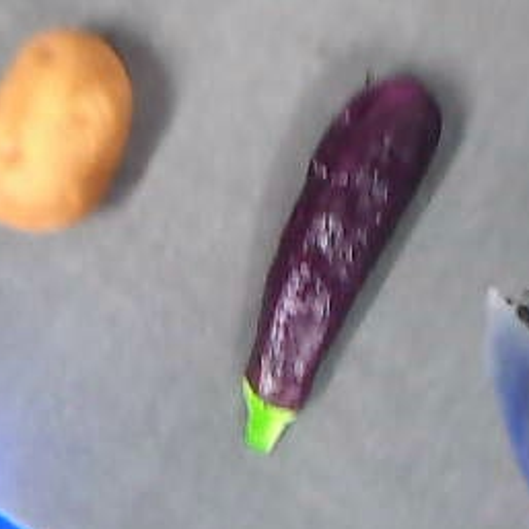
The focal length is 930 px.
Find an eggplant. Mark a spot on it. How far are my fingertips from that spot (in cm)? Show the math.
Where the fingertips would meet: at (180, 322), depth ≈ 13.4 cm
Eggplant: at (342, 233), depth ≈ 37.4 cm
Forward = object depth - fingertip depth = 37.4 - 13.4 = 24.0 cm
Right of the fingertips ≈ 6.5 cm
Down from the fingertips ≈ 1.0 cm
Total distance = √(forward² + right² + down²) = √(24.0² + 6.5² + 1.0²) = 24.9 cm
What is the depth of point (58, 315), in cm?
42.7
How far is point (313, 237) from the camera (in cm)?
37.7
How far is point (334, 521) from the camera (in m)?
0.391
